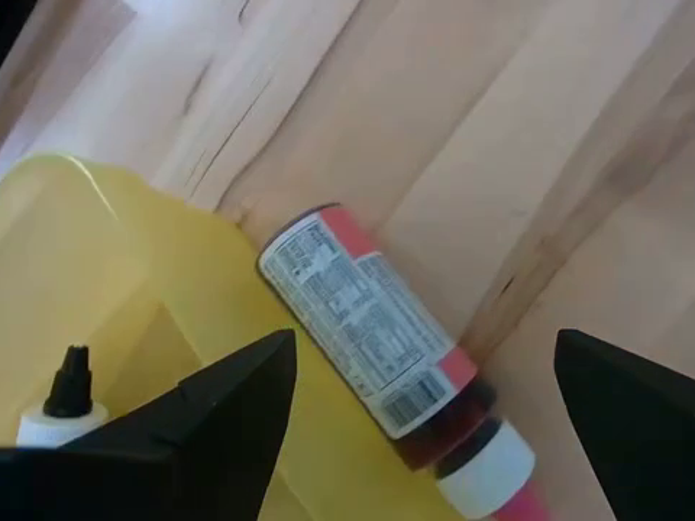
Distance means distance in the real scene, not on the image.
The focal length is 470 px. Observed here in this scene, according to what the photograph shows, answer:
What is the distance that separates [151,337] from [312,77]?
119 mm

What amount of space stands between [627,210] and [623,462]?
0.282 feet

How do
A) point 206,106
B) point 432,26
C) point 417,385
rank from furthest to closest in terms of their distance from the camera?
1. point 206,106
2. point 432,26
3. point 417,385

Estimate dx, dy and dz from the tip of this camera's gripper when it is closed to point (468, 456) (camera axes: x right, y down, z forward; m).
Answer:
(0.013, 0.032, 0.013)

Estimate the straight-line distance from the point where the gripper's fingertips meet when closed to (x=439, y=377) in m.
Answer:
0.020

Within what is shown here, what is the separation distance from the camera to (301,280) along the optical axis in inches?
5.30

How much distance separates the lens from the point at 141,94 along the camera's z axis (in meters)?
0.198

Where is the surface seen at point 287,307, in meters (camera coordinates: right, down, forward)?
(-0.020, 0.016, 0.158)

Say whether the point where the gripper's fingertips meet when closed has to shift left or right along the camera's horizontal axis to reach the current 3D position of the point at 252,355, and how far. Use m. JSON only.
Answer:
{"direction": "left", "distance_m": 0.037}

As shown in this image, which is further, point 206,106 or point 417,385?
point 206,106

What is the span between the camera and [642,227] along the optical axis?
13.5cm

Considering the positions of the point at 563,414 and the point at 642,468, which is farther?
the point at 563,414

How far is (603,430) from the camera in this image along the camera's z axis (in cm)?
8.4

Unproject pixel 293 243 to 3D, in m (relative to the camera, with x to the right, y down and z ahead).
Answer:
(-0.015, -0.005, 0.137)

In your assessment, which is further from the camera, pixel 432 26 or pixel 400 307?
pixel 432 26

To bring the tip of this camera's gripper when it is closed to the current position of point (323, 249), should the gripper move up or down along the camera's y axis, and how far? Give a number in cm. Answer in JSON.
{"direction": "up", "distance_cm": 2.3}

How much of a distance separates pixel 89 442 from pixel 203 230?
0.102m

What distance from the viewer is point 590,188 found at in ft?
0.460

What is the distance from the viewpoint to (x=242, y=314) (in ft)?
0.457

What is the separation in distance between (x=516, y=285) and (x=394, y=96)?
7.7 cm

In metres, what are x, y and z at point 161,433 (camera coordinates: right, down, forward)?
(-0.024, 0.022, 0.062)

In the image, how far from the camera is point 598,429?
0.281 feet

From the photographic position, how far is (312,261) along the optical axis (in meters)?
0.133

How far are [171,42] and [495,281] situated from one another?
6.18 inches

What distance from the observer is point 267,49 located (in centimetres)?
17.9

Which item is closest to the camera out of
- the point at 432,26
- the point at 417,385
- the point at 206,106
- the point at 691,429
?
the point at 691,429

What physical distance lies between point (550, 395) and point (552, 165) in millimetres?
73
